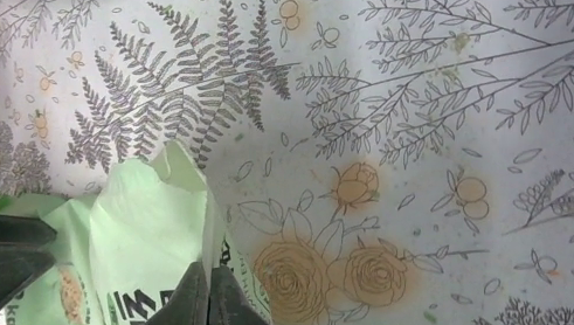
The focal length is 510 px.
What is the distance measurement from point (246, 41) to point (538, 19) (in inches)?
4.63

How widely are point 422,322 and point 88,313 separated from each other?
0.17 meters

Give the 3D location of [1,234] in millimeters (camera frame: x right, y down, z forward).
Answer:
(-162, 40, 265)

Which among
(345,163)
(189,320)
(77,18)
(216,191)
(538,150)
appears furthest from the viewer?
(77,18)

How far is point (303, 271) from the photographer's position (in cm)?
23.4

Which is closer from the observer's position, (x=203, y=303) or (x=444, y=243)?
(x=203, y=303)

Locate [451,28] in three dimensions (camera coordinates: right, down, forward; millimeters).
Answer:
(61, -49, 206)

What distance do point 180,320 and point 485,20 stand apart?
6.40 inches

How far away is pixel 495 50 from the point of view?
0.20m

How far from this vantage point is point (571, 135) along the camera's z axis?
0.19m

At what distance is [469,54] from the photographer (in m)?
0.20

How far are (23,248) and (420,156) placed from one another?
19.7 cm

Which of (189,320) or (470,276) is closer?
(189,320)

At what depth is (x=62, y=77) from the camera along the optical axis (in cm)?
30.1

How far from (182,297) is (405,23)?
15.1 centimetres

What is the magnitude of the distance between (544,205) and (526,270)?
0.03 metres

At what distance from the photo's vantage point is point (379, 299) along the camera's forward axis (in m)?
0.22

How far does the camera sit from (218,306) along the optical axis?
0.336 ft

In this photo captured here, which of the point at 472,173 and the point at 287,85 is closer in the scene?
the point at 472,173

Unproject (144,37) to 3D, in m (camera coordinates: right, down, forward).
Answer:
(-0.077, -0.067, 0.271)

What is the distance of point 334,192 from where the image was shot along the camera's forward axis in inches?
8.93

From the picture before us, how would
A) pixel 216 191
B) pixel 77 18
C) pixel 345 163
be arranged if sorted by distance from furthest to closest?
1. pixel 77 18
2. pixel 216 191
3. pixel 345 163

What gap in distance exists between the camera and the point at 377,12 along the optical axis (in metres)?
0.22
